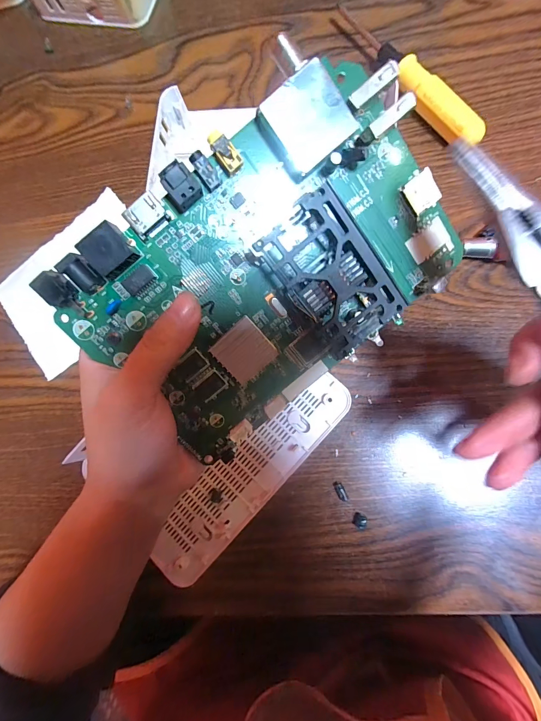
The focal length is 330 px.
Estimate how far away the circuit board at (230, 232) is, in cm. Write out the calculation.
Opposite edges: (97, 362), (397, 65)
Actual size across the view ≈ 18.3 cm
Size in the image = √((397 − 97)² + (362 − 65)²) = 422 px
Depth = focal length × actual size / size in the image = 330 × 18.3 / 422 = 14.3 cm
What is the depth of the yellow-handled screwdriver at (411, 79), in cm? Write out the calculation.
Opposite edges: (338, 5), (477, 144)
Actual size across the view ≈ 14.7 cm
Size in the image = √((477 − 338)² + (144 − 5)²) = 197 px
Depth = focal length × actual size / size in the image = 330 × 14.7 / 197 = 24.6 cm
